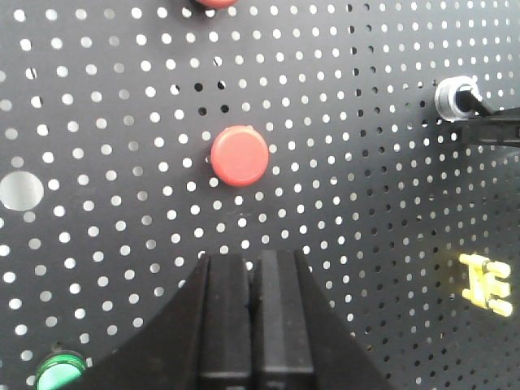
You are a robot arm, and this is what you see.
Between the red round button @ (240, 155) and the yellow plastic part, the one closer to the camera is the red round button.
